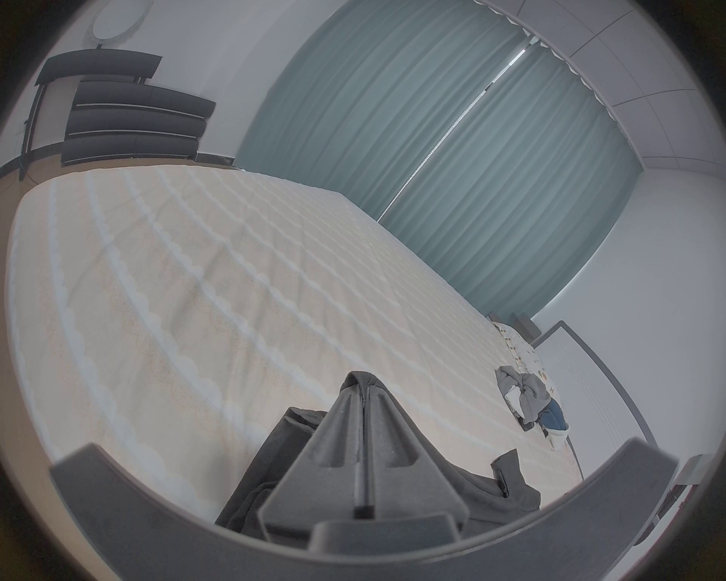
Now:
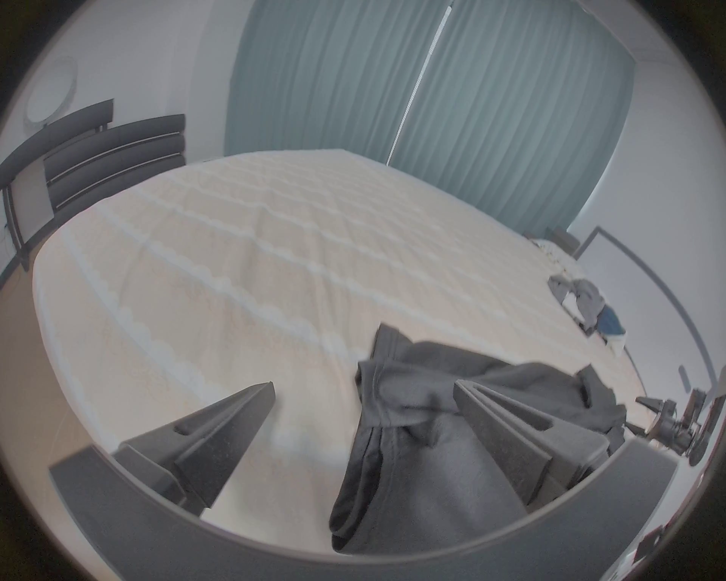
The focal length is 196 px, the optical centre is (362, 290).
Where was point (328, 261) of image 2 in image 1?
[261, 324]
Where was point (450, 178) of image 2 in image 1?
[433, 248]
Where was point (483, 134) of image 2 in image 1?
[474, 215]
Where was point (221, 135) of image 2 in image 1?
[239, 137]
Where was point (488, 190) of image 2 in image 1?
[465, 268]
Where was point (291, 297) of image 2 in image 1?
[210, 356]
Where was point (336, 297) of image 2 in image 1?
[253, 367]
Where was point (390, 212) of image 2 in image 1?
[353, 277]
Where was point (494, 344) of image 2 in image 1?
hidden
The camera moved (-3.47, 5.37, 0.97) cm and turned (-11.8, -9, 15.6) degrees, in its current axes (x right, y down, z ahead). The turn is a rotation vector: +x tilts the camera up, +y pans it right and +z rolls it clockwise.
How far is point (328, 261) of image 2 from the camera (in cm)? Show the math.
Match in image 1: (261, 324)
Lens distortion: too large to triangulate
Estimated depth: about 22.7 cm
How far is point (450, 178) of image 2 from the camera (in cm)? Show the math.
Match in image 1: (433, 248)
Lens distortion: too large to triangulate
Estimated depth: about 128.6 cm
